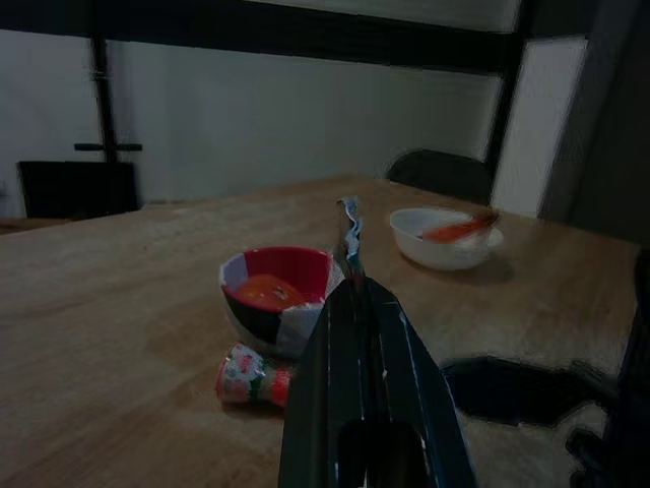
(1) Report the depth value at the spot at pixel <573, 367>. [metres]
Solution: It's 0.185 m away.
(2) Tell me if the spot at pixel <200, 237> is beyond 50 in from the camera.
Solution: no
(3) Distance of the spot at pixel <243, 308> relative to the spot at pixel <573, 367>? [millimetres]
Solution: The distance is about 217 mm.
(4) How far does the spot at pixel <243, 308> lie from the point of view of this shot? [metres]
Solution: Looks like 0.311 m.
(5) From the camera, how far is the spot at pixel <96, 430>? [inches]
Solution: 10.4 in, roughly.
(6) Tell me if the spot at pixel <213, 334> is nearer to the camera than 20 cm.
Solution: no
